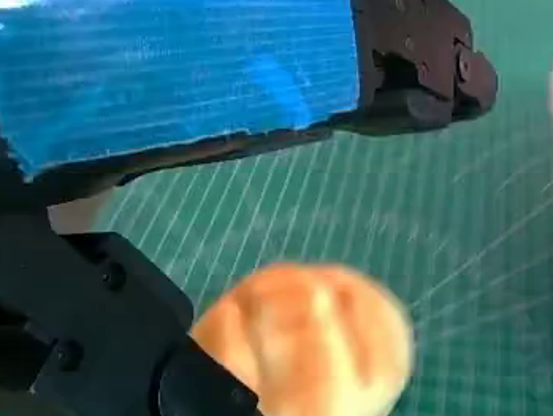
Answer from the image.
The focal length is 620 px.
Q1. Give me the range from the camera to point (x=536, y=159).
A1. 12.1 inches

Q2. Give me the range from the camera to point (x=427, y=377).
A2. 9.1 inches

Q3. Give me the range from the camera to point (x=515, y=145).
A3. 12.4 inches

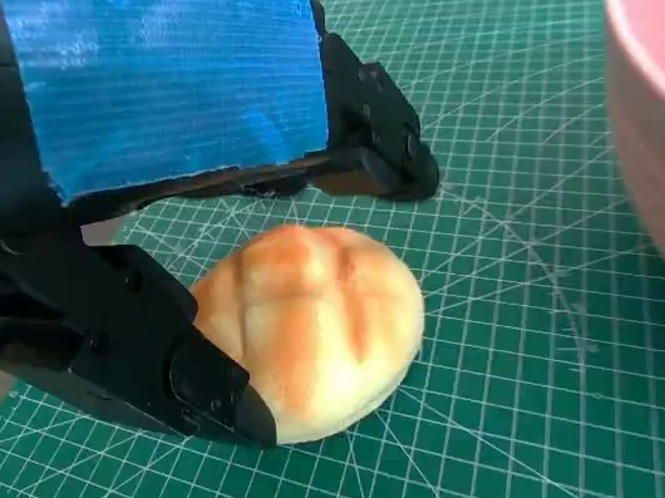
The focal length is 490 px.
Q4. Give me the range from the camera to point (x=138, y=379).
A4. 3.1 inches

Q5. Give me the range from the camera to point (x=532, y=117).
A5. 9.1 inches

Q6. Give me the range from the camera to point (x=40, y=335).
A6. 2.9 inches

